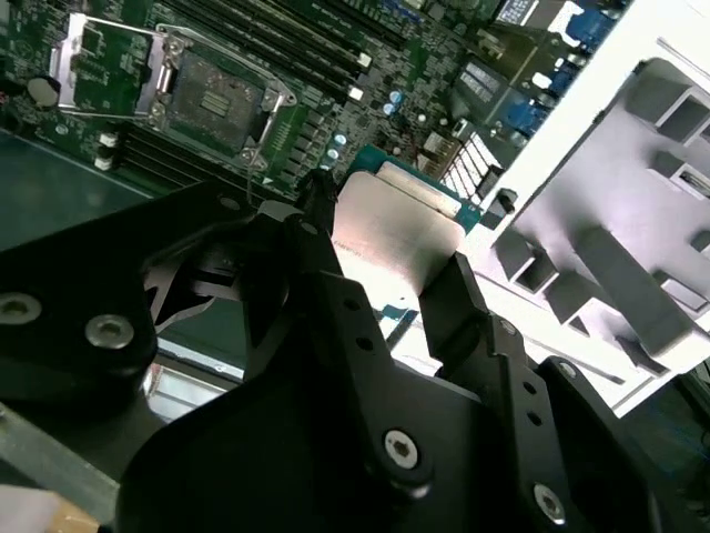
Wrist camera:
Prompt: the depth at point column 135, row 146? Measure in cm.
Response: 33.3 cm

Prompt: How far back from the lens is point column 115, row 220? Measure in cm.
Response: 8.3 cm

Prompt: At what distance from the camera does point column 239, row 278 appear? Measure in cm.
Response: 10.6 cm

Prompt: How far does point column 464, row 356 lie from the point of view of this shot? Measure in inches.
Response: 4.7 in

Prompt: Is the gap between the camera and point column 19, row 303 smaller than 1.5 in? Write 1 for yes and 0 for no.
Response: 0

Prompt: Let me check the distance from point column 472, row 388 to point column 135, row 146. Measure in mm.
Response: 324 mm

